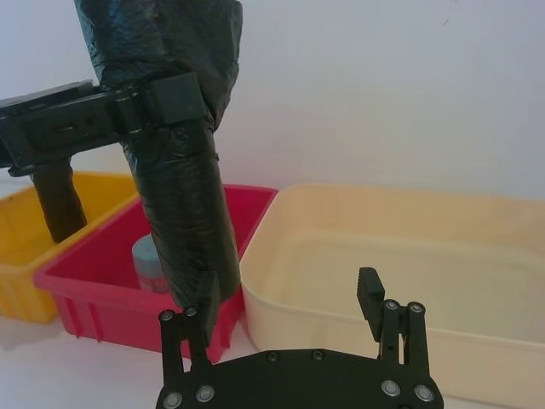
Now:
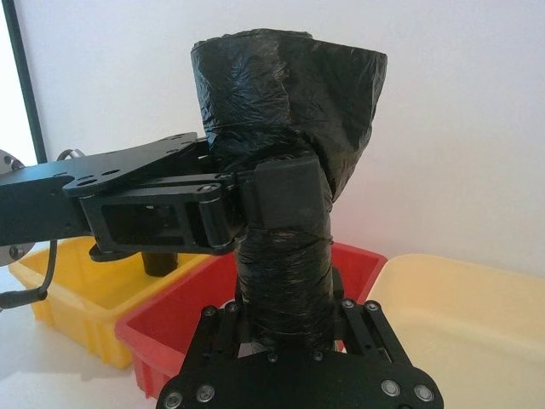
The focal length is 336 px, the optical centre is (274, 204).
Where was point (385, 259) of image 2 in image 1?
[276, 191]
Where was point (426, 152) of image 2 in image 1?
[300, 98]
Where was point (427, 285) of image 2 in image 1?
[312, 208]
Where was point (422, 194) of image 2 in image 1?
[302, 135]
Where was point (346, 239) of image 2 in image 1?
[245, 184]
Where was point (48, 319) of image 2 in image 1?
out of view
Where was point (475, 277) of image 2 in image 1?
[346, 195]
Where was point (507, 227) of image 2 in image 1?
[367, 153]
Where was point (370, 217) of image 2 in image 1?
[263, 161]
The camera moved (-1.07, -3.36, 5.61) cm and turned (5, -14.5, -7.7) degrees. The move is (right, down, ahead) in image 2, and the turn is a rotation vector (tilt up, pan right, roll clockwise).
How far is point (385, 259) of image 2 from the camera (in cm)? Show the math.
Match in image 1: (276, 191)
Lens distortion: small
Corrected for the turn = (276, 191) rotated by (-5, 14.5, 7.7) degrees = (363, 227)
Parallax in y = 227 - 259 = -32 px
Pixels from centre = 227 - 204 = 23 px
Depth = (focal length * move down - pixels from centre * move ahead) / parallax = (336 * (-3.36) - 23 * 5.61) / (-32) = (-1128.96 - 129.03) / (-32) = -1257.99 / (-32) = 39.3 cm
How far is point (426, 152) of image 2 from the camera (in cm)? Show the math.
Match in image 1: (300, 98)
Lens distortion: small
Corrected for the turn = (300, 98) rotated by (-5, 14.5, 7.7) degrees = (400, 135)
Parallax in x = 400 - 426 = -26 px
Pixels from centre = 400 - 274 = 126 px
Depth = (focal length * move right - pixels from centre * move ahead) / parallax = (336 * (-1.07) - 126 * 5.61) / (-26) = (-359.52 - 706.86) / (-26) = -1066.38 / (-26) = 41.0 cm
